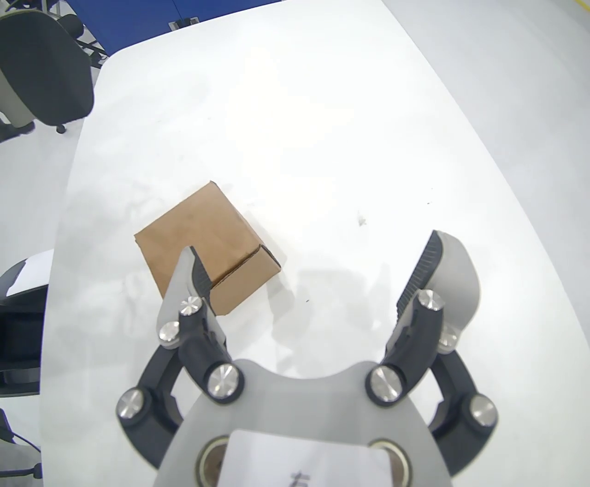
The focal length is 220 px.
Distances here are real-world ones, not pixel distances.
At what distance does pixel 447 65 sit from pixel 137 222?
1.805 meters

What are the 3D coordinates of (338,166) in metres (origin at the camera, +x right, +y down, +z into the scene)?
(0.048, -0.079, 0.278)

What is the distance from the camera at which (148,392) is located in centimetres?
6.1

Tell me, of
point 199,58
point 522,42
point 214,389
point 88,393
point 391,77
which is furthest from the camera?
point 522,42

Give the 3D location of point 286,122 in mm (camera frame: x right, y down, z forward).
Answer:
(-19, -152, 311)

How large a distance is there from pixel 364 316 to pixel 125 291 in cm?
27.3

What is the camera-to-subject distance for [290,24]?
0.395 metres

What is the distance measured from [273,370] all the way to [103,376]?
193mm

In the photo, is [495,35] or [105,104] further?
[495,35]

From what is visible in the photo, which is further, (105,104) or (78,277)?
(105,104)

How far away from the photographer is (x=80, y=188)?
11.97 inches

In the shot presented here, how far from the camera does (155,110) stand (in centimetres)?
34.7

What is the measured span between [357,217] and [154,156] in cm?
30.3

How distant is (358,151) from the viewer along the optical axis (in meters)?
0.284

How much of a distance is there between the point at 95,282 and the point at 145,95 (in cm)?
32.1

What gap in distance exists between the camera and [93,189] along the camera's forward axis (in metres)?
0.301

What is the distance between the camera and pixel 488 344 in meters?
0.195

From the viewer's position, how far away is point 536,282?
8.24 inches

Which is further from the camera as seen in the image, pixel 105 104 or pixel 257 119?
pixel 105 104

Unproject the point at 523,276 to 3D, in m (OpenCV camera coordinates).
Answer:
(0.227, 0.049, 0.213)

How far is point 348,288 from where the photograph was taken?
226 millimetres

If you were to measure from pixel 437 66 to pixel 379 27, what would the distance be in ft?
4.370

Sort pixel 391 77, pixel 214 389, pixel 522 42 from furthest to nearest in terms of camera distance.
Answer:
pixel 522 42 > pixel 391 77 > pixel 214 389
